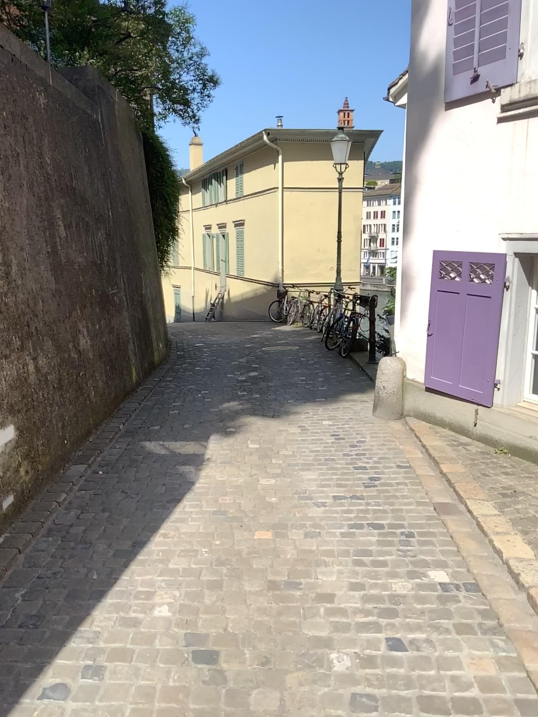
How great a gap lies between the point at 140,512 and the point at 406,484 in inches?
66.4

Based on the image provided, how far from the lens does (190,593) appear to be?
2584mm

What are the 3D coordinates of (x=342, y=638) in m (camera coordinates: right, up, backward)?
(0.27, -1.08, -2.27)

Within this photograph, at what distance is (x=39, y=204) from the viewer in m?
4.33

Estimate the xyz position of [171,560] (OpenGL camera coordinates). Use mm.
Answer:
(-481, -989, -2893)

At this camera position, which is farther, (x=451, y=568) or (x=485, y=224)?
(x=485, y=224)

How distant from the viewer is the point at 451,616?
7.96 feet

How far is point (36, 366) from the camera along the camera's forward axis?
3.81 m

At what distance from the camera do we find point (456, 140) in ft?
15.3

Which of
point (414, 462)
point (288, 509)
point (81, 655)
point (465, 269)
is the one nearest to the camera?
point (81, 655)

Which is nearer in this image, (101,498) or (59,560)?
(59,560)

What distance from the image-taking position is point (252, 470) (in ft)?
13.8

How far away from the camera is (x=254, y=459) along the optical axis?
444 cm

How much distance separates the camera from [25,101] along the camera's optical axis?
14.4ft

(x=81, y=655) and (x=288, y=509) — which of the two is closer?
(x=81, y=655)

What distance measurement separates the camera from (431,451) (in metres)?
4.48

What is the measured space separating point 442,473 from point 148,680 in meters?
2.56

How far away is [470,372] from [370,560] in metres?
2.21

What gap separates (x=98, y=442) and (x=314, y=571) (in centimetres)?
255

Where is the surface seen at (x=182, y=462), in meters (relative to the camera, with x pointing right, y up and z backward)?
(-0.64, -0.77, -4.36)

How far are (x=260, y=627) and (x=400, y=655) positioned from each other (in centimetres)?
54

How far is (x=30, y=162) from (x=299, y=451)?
291 cm

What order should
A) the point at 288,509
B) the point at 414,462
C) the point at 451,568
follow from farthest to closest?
the point at 414,462
the point at 288,509
the point at 451,568
